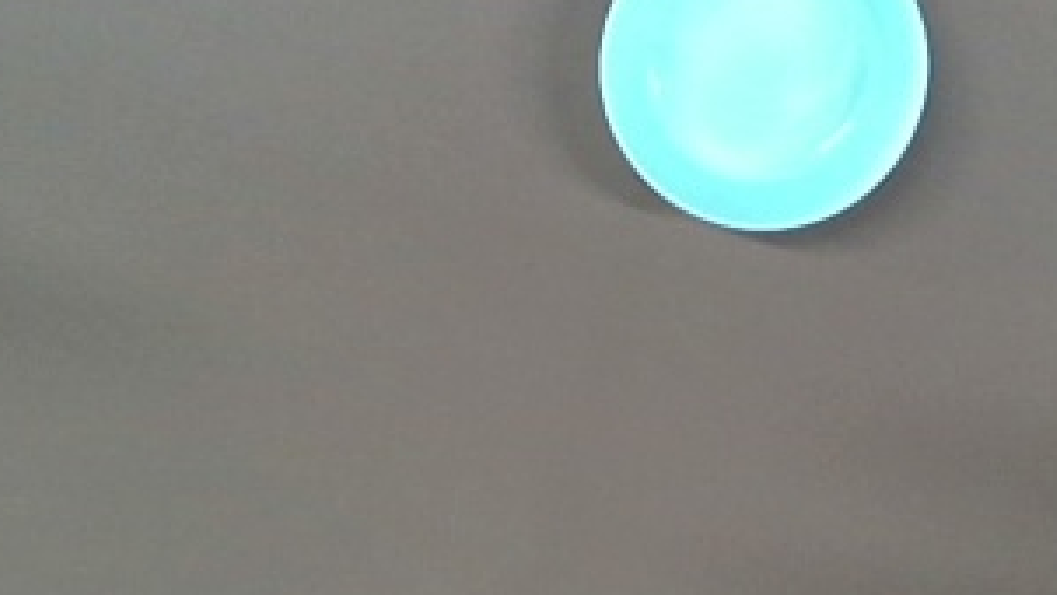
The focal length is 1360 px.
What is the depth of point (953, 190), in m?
0.54
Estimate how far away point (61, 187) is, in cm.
55.3
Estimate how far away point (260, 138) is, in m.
0.55
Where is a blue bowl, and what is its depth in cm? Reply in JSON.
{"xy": [768, 68], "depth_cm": 53.3}
